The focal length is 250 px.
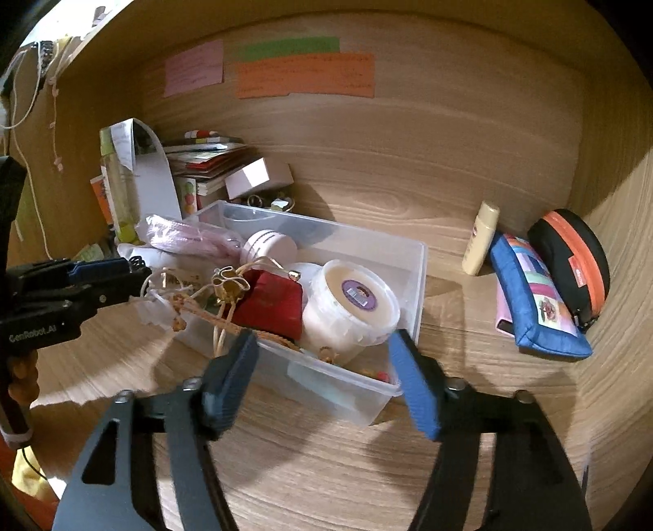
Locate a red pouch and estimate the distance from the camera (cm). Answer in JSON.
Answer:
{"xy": [269, 301], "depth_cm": 18.0}

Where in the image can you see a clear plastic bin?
(420,262)

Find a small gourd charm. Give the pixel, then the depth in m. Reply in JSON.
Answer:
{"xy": [329, 354], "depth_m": 0.160}

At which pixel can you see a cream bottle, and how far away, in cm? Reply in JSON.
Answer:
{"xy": [481, 237], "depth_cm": 27.4}

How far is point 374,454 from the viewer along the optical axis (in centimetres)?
14.0

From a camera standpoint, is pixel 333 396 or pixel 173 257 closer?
pixel 333 396

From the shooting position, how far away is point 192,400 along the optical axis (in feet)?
0.21

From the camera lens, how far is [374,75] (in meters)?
0.25

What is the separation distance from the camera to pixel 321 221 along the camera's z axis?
258mm

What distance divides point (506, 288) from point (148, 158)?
1.579ft

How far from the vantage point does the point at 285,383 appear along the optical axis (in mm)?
163

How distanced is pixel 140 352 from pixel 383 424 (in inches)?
9.22

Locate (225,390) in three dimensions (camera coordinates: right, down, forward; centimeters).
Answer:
(-3.1, 3.7, 6.9)

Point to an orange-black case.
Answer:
[571,262]

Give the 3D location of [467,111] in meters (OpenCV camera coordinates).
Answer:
(0.184, -0.204, 0.234)

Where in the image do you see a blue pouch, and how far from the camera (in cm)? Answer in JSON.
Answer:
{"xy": [534, 301], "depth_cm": 17.8}

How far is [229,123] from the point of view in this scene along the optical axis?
33.8 centimetres

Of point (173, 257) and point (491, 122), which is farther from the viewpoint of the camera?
point (491, 122)

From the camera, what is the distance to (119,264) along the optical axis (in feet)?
0.49

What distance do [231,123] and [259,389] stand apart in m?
0.38

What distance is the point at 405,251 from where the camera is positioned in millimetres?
242

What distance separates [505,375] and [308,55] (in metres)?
0.45

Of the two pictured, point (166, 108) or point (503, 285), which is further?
point (166, 108)
